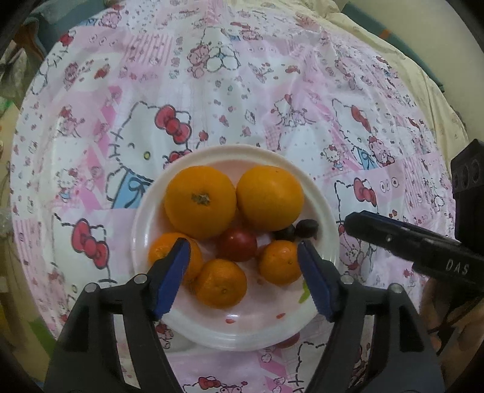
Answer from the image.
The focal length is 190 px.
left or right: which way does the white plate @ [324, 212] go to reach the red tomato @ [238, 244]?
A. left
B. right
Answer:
A
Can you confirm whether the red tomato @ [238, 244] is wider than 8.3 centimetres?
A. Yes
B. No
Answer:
B
